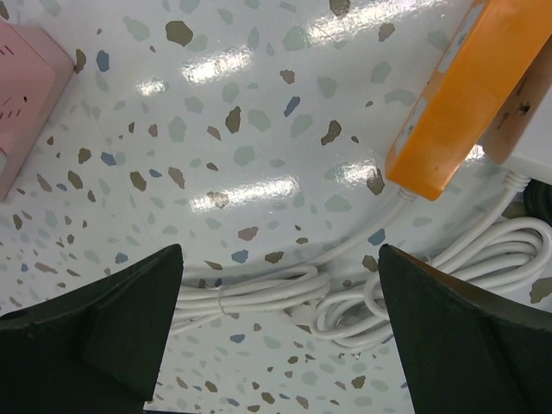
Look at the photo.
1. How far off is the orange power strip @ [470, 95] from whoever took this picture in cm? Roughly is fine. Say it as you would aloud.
seventeen centimetres
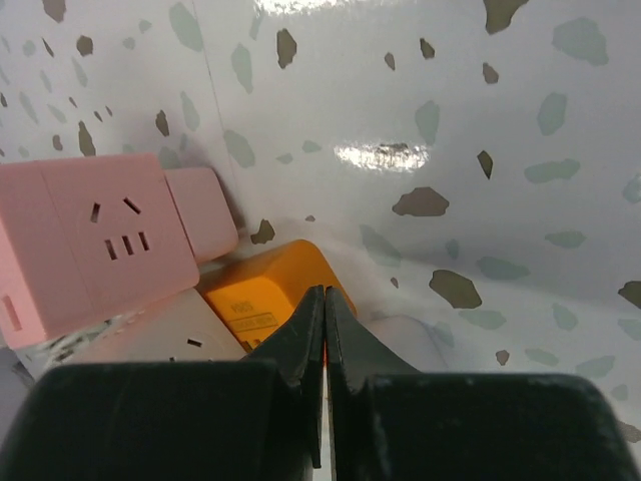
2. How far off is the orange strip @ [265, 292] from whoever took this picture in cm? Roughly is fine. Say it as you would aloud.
seventeen centimetres
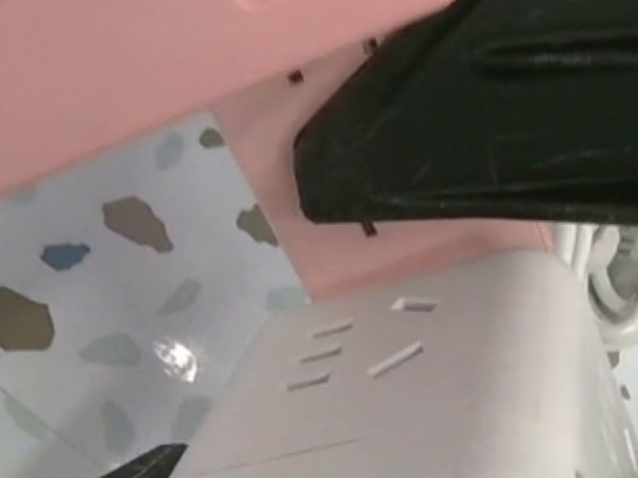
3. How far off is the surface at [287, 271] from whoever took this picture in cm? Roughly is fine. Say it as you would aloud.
twenty-six centimetres
